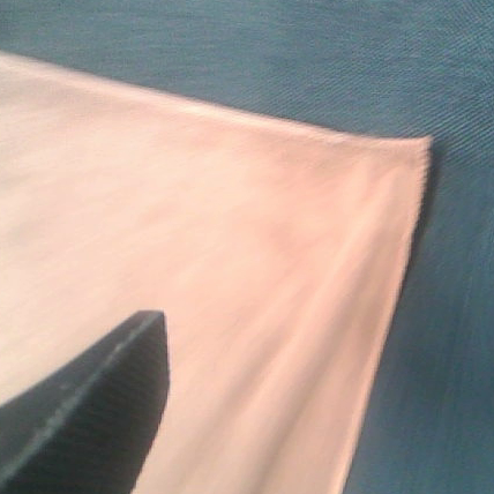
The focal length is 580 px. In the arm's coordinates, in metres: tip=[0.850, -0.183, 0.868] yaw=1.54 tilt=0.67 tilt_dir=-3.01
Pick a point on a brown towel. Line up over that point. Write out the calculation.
Brown towel: pixel (121, 200)
Spot straight below the gripper: (361, 365)
Error right in the picture ≈ -0.103 m
Error up in the picture ≈ 0.069 m
Picture right, in the arm's axes = (cos(yaw), sin(yaw)) = (cos(1.54), sin(1.54)) = (0.031, 1.000)
Picture up, in the arm's axes = (-sin(yaw), cos(yaw)) = (-1.000, 0.031)
Move = error right × picture right + error up × picture up = -0.103 × (0.031, 1.000) + 0.069 × (-1.000, 0.031) = (-0.072, -0.101) m
Target = tip + move = (0.850, -0.183) + (-0.072, -0.101) = (0.778, -0.284) m
Length of the move = √((-0.072)² + (-0.101)²) = 0.124 m
Lined up to begin with (within 0.02 m)? 0.124 ≥ 0.02, so no
